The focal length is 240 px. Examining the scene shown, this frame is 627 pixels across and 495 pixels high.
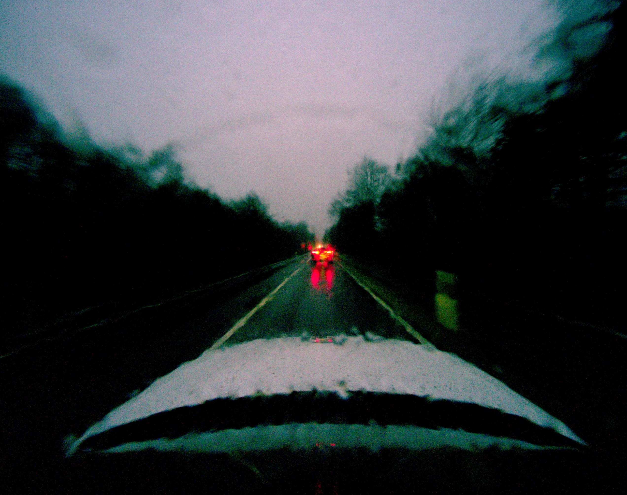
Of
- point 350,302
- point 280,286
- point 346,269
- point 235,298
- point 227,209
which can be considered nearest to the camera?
point 350,302

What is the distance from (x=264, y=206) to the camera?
4285 cm

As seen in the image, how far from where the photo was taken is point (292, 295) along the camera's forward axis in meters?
7.51

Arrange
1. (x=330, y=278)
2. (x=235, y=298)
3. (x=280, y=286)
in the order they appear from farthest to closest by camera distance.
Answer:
1. (x=330, y=278)
2. (x=280, y=286)
3. (x=235, y=298)

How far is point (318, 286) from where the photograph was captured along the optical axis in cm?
1999

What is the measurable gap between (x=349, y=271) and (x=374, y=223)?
30073 mm

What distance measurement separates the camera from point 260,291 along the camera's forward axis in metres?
8.62

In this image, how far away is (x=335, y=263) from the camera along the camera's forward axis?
20.1 metres

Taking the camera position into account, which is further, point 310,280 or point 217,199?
point 217,199

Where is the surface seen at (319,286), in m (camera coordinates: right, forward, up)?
(0.56, 19.94, -3.26)

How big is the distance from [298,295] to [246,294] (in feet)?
5.86

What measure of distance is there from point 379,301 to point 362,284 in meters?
2.94

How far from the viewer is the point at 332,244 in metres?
20.1

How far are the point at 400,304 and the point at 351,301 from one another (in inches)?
50.9

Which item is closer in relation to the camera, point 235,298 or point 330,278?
point 235,298

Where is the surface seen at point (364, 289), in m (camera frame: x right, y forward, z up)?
(1.88, 8.79, -1.52)

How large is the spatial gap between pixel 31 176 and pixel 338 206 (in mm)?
34836

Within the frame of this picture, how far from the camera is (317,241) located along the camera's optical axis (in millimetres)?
20241

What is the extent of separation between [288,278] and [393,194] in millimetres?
18373

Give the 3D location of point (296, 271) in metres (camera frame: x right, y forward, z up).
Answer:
(-1.08, 15.18, -1.53)

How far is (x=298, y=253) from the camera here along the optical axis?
54.7 metres

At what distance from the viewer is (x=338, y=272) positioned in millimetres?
19881

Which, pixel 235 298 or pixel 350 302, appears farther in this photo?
pixel 235 298
